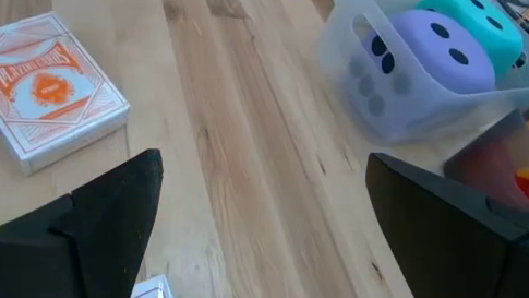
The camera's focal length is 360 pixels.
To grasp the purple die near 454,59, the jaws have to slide right.
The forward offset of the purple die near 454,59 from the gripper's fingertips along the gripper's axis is 16 centimeters.
